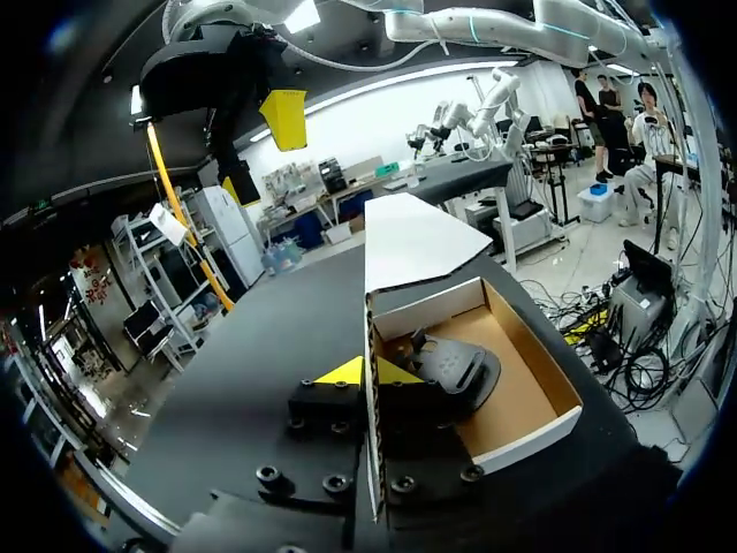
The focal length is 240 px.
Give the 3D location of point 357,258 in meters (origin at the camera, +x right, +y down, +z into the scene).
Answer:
(-0.032, -0.030, 0.600)

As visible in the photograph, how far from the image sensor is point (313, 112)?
4.044 meters

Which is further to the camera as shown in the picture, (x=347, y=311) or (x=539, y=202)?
(x=539, y=202)

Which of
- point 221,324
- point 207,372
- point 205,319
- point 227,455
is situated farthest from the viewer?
point 205,319

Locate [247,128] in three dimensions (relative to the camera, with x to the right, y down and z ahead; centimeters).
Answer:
(-240.4, -277.2, 370.2)

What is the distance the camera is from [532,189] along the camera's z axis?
156.5 cm

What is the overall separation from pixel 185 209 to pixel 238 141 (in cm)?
215.6

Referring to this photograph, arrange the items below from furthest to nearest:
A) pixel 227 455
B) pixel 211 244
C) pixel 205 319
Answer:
1. pixel 211 244
2. pixel 205 319
3. pixel 227 455

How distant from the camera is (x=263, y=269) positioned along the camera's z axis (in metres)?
4.291

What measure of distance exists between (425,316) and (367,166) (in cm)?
466.7

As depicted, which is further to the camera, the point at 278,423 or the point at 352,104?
the point at 352,104

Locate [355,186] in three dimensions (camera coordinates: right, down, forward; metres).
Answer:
(-0.276, -1.523, 4.187)

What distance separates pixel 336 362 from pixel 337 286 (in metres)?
0.228

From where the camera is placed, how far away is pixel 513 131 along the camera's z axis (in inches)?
51.98

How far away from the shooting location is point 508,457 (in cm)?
9.3

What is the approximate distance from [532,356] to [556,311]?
122.5cm

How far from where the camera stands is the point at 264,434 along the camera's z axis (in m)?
0.210

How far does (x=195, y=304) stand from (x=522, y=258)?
3642 millimetres

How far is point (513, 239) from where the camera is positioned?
1.486 metres

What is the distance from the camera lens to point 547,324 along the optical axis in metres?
0.202

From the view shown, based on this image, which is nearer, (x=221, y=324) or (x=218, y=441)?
(x=218, y=441)

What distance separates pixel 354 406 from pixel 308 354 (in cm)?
27.8

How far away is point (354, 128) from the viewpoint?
4202 mm
